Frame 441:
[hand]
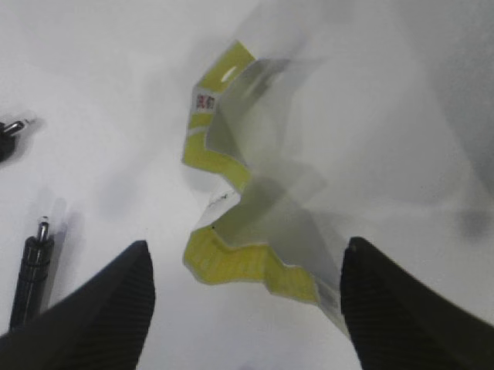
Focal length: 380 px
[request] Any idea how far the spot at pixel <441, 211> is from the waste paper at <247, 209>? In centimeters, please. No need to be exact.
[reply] 8 cm
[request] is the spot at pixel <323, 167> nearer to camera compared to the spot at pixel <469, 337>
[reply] no
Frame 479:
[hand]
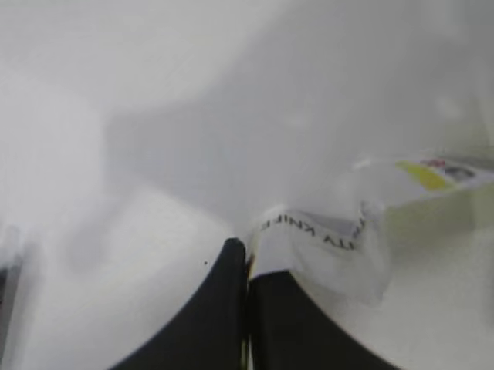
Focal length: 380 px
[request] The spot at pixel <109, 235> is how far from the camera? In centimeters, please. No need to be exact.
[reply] 13 cm
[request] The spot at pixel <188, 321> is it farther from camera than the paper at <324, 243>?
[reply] no
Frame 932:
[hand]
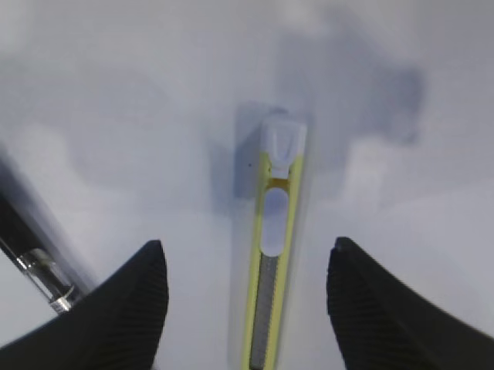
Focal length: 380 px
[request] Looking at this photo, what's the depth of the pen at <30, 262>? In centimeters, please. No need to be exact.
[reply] 15 cm
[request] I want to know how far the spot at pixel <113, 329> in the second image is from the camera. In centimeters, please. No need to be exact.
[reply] 14 cm
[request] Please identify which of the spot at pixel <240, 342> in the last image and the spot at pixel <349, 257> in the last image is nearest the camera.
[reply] the spot at pixel <349, 257> in the last image
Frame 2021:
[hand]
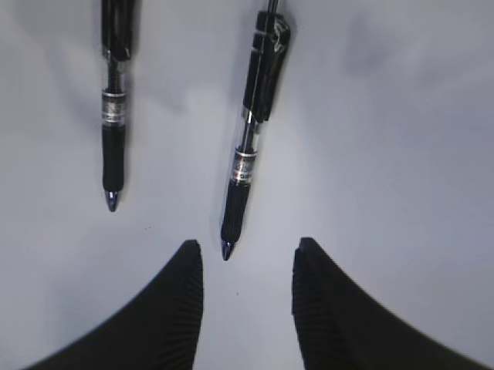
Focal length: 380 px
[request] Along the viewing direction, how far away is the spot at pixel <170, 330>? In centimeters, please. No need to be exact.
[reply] 8 cm
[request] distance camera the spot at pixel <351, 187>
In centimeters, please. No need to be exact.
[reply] 20 cm
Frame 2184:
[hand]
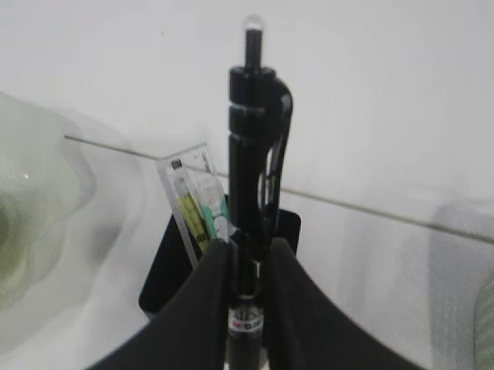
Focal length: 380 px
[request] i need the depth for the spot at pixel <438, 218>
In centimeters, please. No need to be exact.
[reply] 34 cm
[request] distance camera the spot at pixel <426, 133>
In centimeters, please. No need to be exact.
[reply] 39 cm
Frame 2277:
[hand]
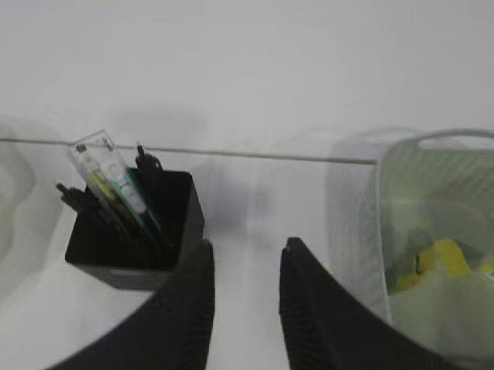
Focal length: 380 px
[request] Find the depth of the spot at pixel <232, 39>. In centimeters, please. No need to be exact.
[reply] 47 cm
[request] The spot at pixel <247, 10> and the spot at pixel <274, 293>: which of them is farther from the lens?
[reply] the spot at pixel <247, 10>
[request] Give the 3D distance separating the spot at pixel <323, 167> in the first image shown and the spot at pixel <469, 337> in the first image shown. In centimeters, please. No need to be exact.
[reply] 9 cm
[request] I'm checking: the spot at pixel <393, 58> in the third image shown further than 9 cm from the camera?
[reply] yes
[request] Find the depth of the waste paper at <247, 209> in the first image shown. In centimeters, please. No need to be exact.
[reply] 16 cm
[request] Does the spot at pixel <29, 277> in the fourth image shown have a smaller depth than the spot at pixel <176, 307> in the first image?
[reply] no
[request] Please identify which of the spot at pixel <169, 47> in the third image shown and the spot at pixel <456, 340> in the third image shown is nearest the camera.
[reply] the spot at pixel <456, 340> in the third image shown
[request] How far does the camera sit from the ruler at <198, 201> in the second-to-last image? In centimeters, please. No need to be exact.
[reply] 22 cm
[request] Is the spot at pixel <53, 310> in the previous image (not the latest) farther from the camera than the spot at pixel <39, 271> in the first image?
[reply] yes
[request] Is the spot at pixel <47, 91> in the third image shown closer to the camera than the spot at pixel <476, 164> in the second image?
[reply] no
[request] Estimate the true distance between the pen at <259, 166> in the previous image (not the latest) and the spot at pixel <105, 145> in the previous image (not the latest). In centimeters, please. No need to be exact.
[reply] 31 cm
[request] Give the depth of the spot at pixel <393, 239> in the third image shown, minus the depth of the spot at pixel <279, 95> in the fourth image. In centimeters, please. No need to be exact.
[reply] -3 cm
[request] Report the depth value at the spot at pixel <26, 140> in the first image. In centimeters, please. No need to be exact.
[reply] 17 cm
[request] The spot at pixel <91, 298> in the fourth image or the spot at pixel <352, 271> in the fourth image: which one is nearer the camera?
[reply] the spot at pixel <352, 271> in the fourth image
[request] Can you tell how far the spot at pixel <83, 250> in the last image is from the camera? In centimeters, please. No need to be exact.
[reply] 26 cm
